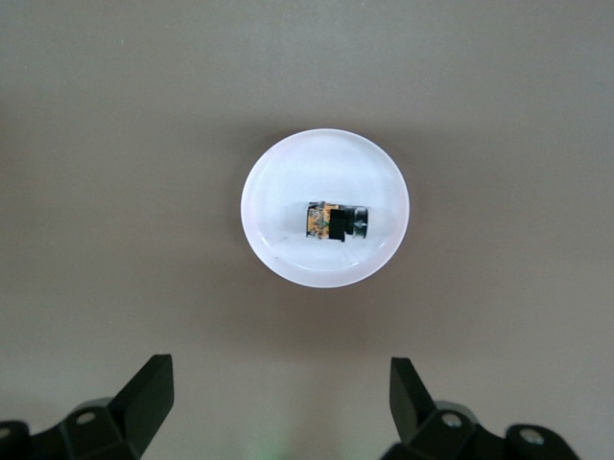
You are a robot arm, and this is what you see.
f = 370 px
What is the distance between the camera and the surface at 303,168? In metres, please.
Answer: It's roughly 0.409 metres from the lens.
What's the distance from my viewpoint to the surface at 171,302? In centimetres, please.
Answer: 48.1 centimetres, roughly.
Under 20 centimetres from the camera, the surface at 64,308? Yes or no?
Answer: No.
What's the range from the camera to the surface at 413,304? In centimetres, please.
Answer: 46.7 centimetres, roughly.
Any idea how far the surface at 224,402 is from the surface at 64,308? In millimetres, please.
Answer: Close to 254 millimetres.
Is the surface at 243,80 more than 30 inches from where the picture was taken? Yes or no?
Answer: No.
